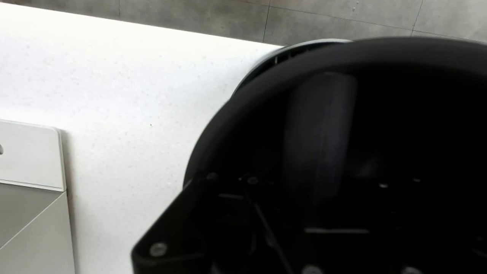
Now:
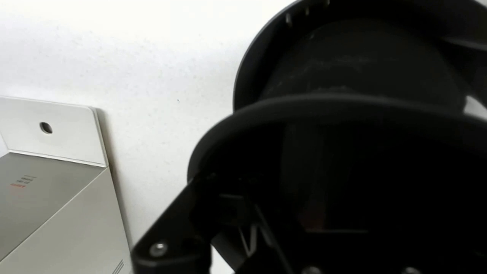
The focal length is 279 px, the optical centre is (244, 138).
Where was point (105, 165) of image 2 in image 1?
[62, 189]
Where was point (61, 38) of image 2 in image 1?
[30, 57]
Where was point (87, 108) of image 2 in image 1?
[52, 129]
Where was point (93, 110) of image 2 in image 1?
[58, 131]
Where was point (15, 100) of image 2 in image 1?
out of view
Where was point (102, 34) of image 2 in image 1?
[78, 57]
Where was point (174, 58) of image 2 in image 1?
[152, 85]
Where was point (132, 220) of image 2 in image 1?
[83, 250]
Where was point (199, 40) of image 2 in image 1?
[177, 71]
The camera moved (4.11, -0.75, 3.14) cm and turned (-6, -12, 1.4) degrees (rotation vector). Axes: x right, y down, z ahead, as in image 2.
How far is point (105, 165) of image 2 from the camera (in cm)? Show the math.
Same point in image 1: (62, 189)
Lens distortion: small
Without the rotation = (62, 189) rotated by (6, 12, -1.4) degrees = (139, 159)
Disparity in x = 139 - 105 = 34 px
Pixels from centre = 139 - 244 = -105 px
Depth = (focal length × move right - pixels from centre × move ahead) / disparity = (279 × 4.11 - (-105) × 3.14) / 34 = (1146.69 - (-329.7)) / 34 = 1476.39 / 34 = 43.4 cm
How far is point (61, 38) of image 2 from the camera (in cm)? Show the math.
Same point in image 1: (30, 57)
Lens distortion: small
Without the rotation = (30, 57) rotated by (6, 12, -1.4) degrees = (104, 41)
Disparity in x = 104 - 61 = 43 px
Pixels from centre = 104 - 244 = -140 px
Depth = (focal length × move right - pixels from centre × move ahead) / disparity = (279 × 4.11 - (-140) × 3.14) / 43 = (1146.69 - (-439.6)) / 43 = 1586.29 / 43 = 36.9 cm
